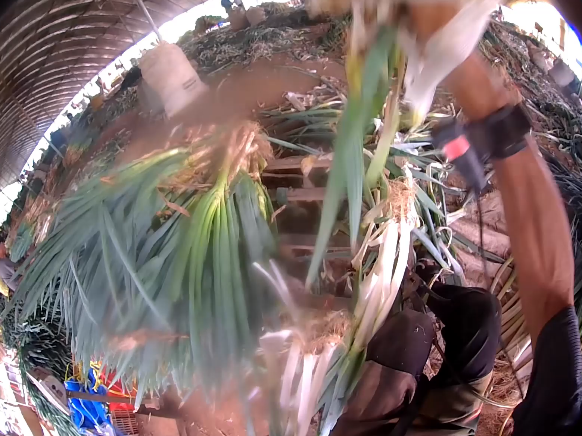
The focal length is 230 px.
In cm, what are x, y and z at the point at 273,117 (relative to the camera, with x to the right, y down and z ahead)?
(-11.1, -66.4, 141.5)

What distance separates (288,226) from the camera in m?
0.987

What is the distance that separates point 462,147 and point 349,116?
0.547 feet

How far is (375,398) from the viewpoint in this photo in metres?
0.320

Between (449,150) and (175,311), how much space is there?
0.526 metres

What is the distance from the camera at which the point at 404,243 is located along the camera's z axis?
1.565ft

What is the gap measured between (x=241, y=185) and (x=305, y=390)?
54.1cm

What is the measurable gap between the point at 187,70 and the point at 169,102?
1.232 ft

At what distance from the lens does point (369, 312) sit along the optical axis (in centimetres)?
48.7

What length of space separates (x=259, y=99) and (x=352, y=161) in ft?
5.062

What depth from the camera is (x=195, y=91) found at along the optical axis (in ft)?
6.281

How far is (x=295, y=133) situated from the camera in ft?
4.152

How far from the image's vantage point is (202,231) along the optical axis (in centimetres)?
47.7

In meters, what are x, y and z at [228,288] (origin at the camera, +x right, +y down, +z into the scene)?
(-0.143, 0.162, 0.496)

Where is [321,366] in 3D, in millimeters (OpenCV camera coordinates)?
(66, 299, 393)

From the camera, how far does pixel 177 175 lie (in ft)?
1.884

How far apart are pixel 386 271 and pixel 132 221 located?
573 millimetres

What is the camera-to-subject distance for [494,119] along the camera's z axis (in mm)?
113
